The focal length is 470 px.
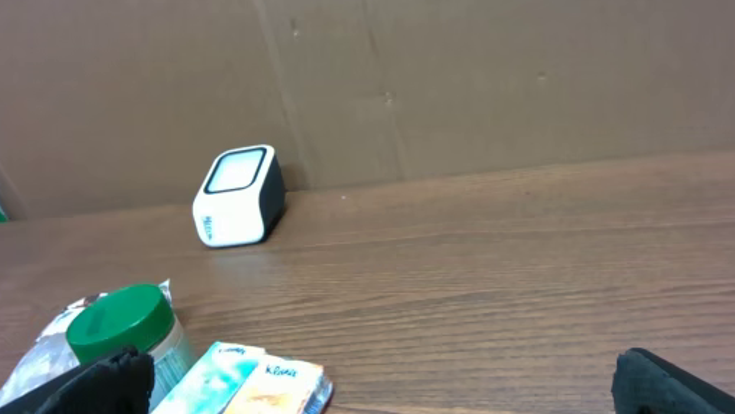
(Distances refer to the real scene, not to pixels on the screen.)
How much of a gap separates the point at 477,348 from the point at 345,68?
1.326ft

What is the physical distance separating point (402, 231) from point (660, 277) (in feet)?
0.85

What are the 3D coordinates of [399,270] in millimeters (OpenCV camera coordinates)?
(33, 62, 461)

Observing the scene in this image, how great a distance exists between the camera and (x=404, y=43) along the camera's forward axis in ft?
1.88

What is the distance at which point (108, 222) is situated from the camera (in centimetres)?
78.3

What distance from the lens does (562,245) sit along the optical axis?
0.43m

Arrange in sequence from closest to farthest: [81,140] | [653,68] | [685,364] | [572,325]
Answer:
[685,364] < [572,325] < [653,68] < [81,140]

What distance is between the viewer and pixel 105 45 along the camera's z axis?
0.69 m

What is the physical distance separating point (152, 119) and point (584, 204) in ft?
2.07

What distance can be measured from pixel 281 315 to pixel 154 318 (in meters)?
0.13

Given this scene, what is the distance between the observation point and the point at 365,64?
0.60 meters

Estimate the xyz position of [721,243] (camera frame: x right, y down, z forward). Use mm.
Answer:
(303, 31, 381)

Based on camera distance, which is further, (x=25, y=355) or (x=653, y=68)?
(x=653, y=68)

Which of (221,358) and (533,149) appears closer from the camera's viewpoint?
(221,358)

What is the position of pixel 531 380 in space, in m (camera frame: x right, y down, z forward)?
(0.110, 0.116, 0.308)

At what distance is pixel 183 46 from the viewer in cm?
65.9

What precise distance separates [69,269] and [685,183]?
0.77m

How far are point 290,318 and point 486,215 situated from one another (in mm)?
236

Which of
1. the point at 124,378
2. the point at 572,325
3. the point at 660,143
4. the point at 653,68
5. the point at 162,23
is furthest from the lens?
the point at 162,23

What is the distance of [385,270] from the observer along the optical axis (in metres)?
0.47

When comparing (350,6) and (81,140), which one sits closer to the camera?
(350,6)

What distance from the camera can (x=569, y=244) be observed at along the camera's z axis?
430mm

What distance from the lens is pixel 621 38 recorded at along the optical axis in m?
0.50
